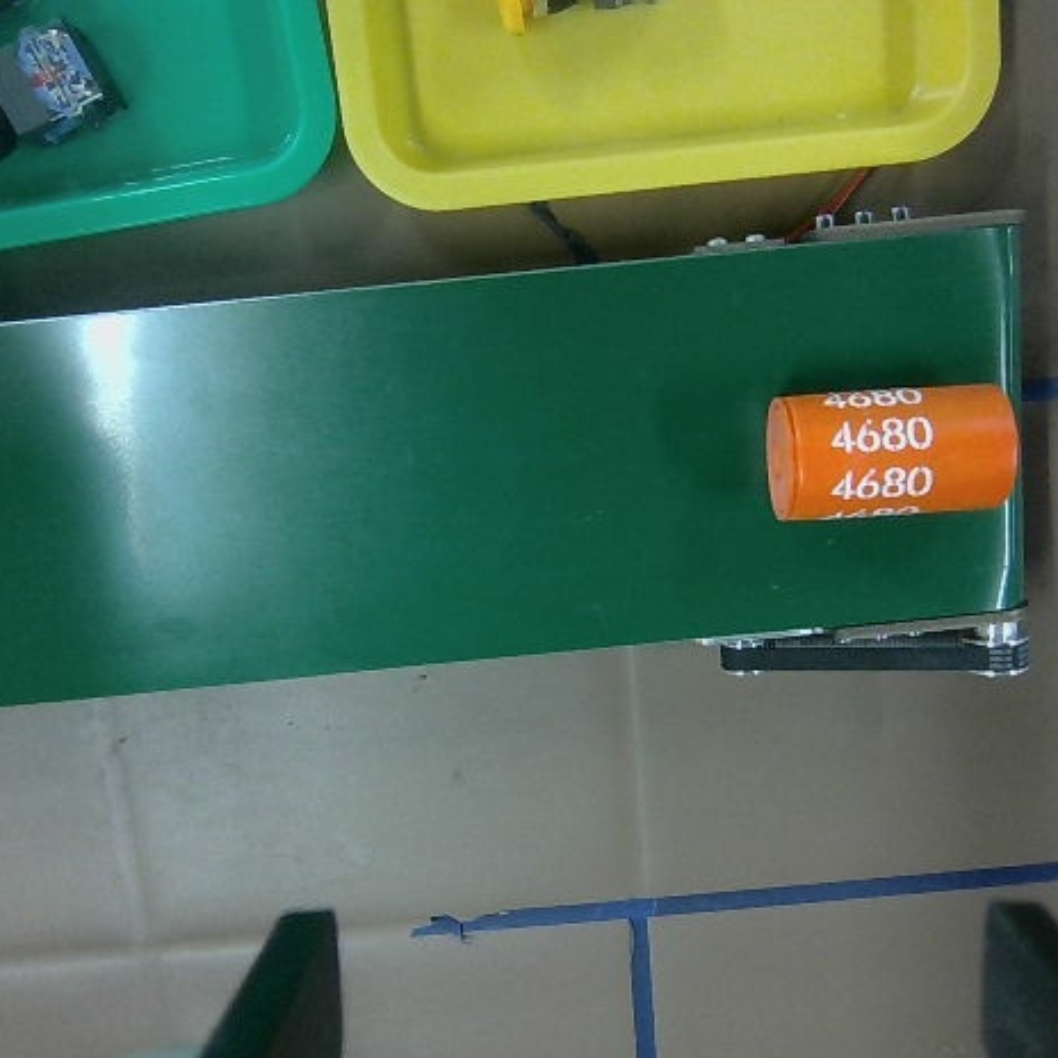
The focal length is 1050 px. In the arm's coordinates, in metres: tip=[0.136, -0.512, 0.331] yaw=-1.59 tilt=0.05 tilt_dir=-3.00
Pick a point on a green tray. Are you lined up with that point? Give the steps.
Green tray: at (231, 119)
Where the gripper would land: (604, 600)
Offset right in the picture ≈ -0.153 m
Offset up in the picture ≈ 0.199 m
Picture right, in the arm's axes = (cos(yaw), sin(yaw)) = (cos(-1.59), sin(-1.59)) = (-0.019, -1.000)
Picture up, in the arm's axes = (-sin(yaw), cos(yaw)) = (1.000, -0.019)
Move = offset right * picture right + offset up * picture up = -0.153 * (-0.019, -1.000) + 0.199 * (1.000, -0.019) = (0.202, 0.149) m
Target = tip + move = (0.136, -0.512) + (0.202, 0.149) = (0.338, -0.363) m
Distance to move = sqrt(0.202^2 + 0.149^2) = 0.251 m
Lined up (within 0.02 m)? 0.251 >= 0.02, so no
